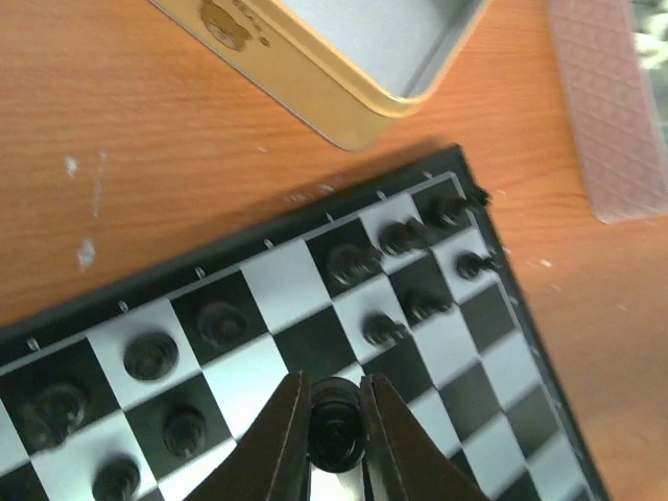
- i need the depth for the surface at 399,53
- Somewhere near 23.9 cm.
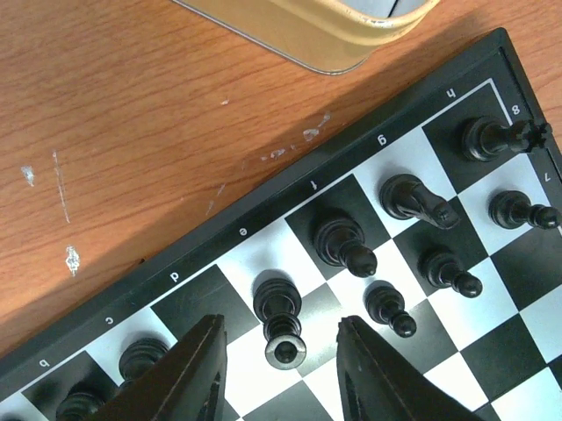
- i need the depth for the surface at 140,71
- Somewhere near 13.4 cm.
